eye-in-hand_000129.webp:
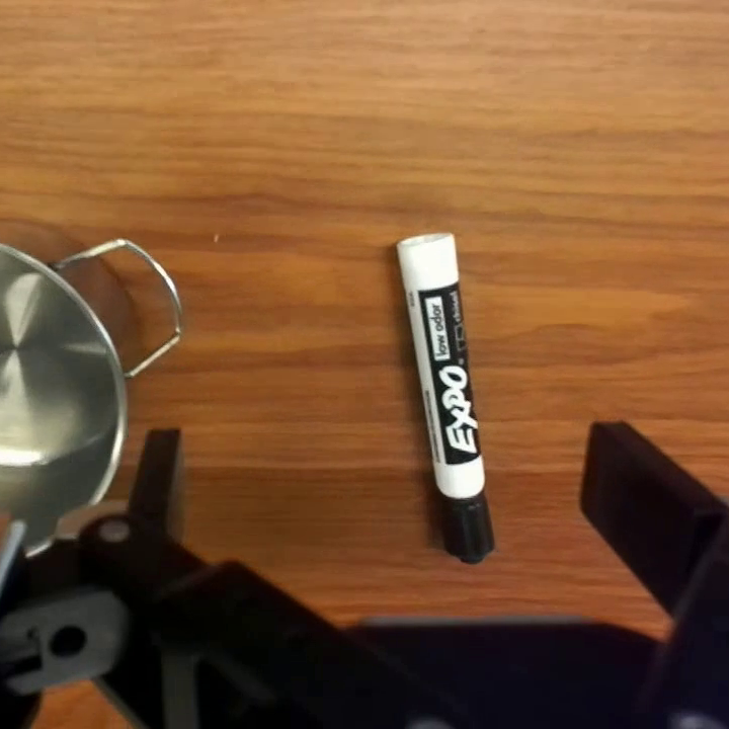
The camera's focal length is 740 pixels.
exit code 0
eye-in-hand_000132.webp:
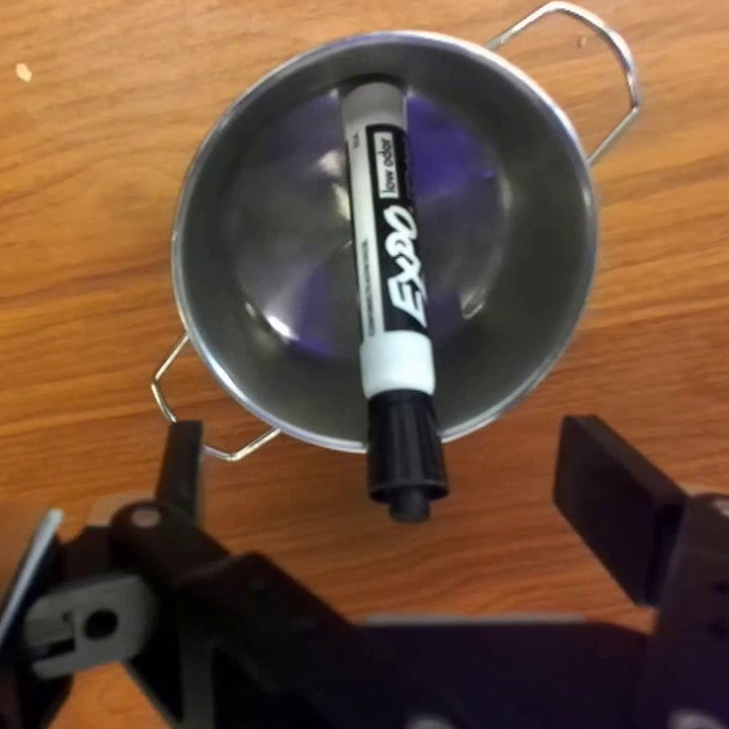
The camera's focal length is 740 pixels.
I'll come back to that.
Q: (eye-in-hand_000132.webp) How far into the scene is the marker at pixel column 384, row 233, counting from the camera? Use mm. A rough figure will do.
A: 176 millimetres
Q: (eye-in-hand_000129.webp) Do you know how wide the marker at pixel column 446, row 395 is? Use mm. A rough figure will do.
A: 18 millimetres
